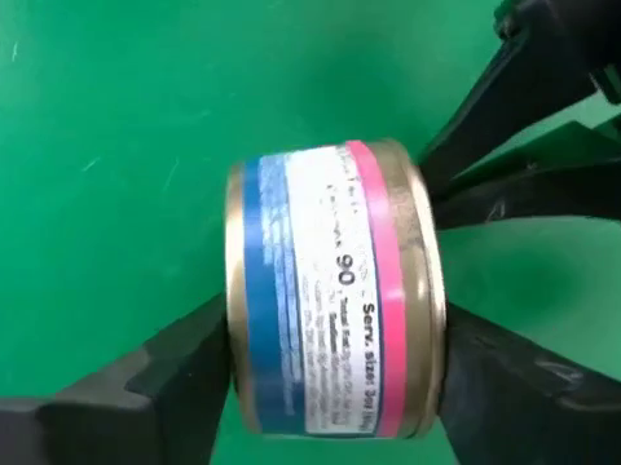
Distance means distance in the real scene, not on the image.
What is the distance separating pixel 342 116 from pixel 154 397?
0.140 metres

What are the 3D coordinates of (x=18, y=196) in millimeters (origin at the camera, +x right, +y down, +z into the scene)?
(-109, -13, 149)

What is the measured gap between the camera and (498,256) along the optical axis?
0.175m

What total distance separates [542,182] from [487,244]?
6.4 centimetres

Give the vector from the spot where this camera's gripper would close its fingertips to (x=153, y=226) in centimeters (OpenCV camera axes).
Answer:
(-6.3, -2.2, 4.6)

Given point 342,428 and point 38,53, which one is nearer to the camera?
point 342,428

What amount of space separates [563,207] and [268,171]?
80 mm

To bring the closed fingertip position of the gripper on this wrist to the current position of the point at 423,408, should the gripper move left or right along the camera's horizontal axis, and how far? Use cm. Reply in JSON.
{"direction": "right", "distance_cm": 2.0}

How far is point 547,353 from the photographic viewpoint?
73 mm

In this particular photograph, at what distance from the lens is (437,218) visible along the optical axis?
5.17 inches

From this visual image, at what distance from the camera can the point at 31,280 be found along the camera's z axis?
14.7cm

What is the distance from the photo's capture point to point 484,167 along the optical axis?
14.1 cm

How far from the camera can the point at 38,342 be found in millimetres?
144

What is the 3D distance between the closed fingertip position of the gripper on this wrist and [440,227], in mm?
48

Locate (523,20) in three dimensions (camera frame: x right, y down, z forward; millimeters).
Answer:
(48, -49, 98)

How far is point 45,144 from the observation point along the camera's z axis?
0.153 metres

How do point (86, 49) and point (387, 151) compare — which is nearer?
point (387, 151)

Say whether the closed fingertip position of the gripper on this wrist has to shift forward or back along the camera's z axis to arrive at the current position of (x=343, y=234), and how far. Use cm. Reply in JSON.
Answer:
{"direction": "back", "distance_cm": 2.3}

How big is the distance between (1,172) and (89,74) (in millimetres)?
50

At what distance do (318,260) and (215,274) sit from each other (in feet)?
0.267

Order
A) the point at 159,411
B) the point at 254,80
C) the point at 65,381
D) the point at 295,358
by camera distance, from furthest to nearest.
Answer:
the point at 254,80 > the point at 65,381 > the point at 295,358 > the point at 159,411

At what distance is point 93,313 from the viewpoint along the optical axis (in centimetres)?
14.9

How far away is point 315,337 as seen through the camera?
0.084 metres

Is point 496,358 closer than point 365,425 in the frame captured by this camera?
Yes

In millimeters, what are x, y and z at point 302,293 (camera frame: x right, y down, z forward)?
(-2, 12, 84)

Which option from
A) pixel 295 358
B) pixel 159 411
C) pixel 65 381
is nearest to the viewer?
pixel 159 411

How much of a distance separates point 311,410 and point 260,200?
4.6 cm
